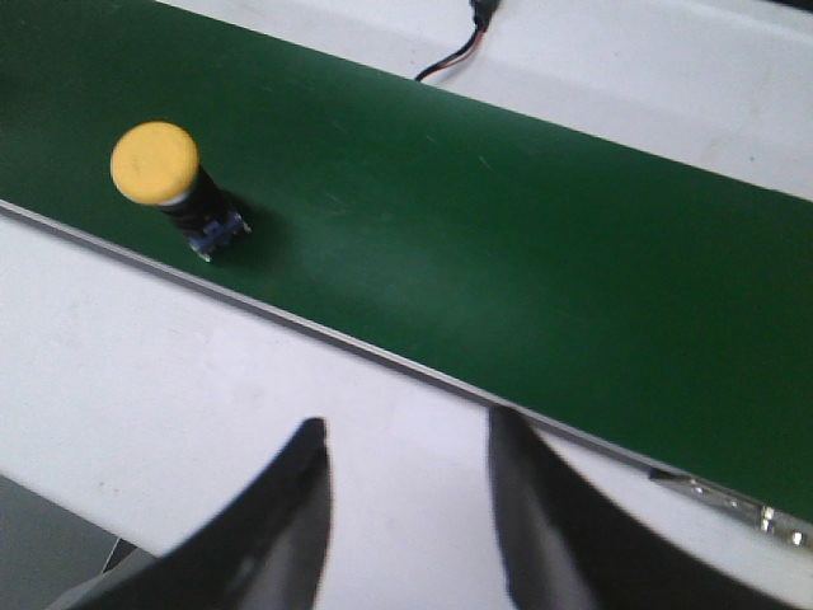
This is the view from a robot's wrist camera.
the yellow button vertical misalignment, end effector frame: 3.0 centimeters up
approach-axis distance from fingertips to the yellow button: 15.8 centimeters
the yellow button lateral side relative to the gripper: left
